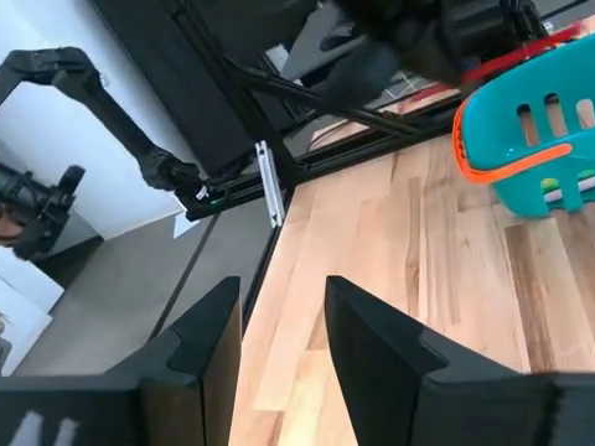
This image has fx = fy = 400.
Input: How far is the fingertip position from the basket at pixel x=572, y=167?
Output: 0.362 m
